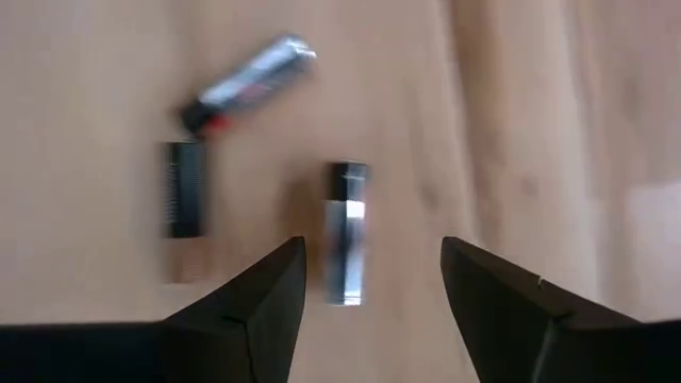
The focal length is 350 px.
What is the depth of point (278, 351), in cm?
7.5
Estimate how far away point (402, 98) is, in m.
0.123
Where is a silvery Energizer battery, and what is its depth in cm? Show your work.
Location: (348, 173)
Edges: (343, 305), (347, 162)
Size in the image = sqrt((347 - 343)**2 + (305 - 162)**2) = 143 px
Real size ~ 4.9 cm
Distance = focal length * real size / size in the image = 350 * 4.9 / 143 = 12.0 cm
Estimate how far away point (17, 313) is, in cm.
12.6
